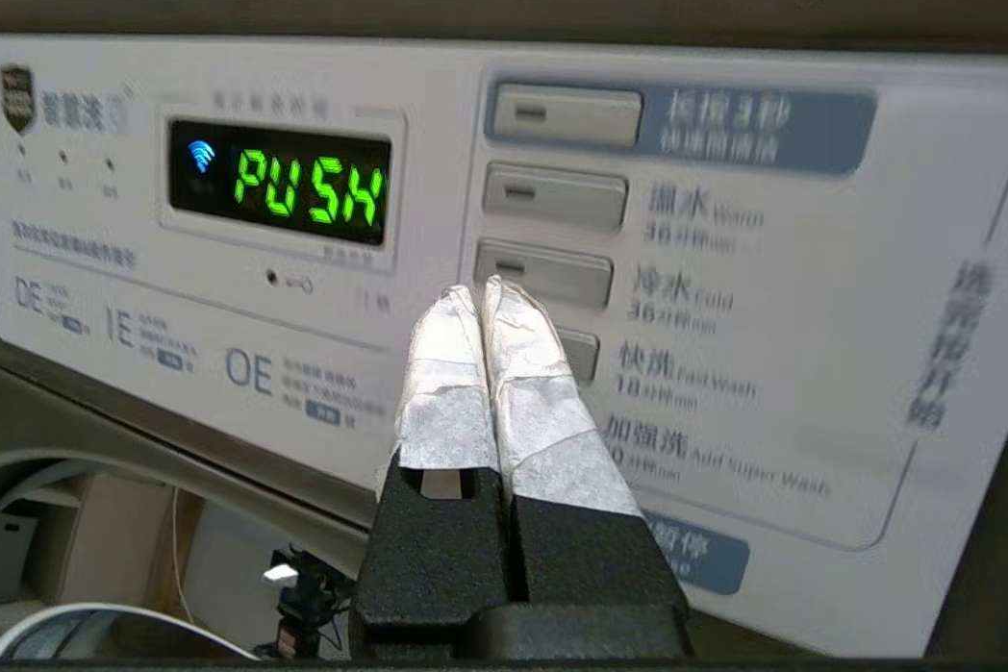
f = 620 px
Which would leave more of the scene visible when the robot holds it up to its camera, the fast-wash button @ x=542, y=112 or the display?
[1] the display [2] the fast-wash button
[2] the fast-wash button
Which way in the image should the display be dragged so it ends up nearer the fast-wash button @ x=542, y=112, right or left?
[1] right [2] left
[1] right
Counting objects from the left edge of the photo, would the fast-wash button @ x=542, y=112 be counted before the display?
[1] no [2] yes
[1] no
Comparing the display with the fast-wash button @ x=542, y=112, is it an error to call the display the smaller one?
[1] no [2] yes
[2] yes
